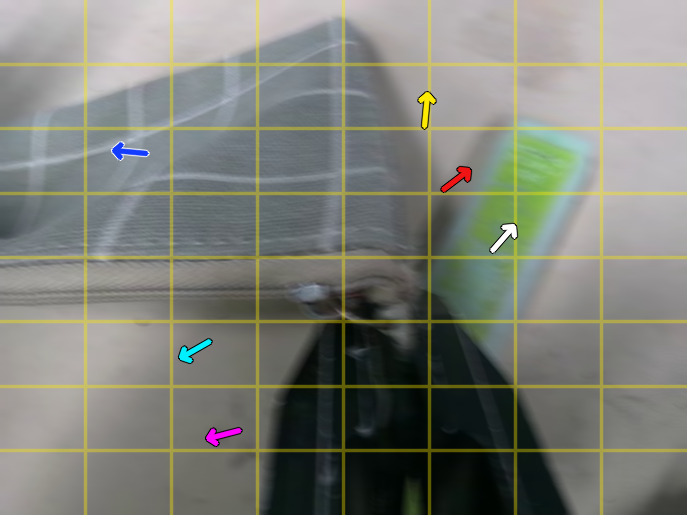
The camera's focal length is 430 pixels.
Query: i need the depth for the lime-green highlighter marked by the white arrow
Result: about 0.110 m
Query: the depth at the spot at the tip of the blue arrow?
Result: about 0.151 m
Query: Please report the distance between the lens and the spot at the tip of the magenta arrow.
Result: about 0.113 m
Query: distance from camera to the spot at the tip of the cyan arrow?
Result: about 0.124 m
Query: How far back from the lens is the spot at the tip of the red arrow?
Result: about 0.133 m
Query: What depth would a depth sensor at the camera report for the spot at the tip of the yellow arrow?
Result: about 0.147 m
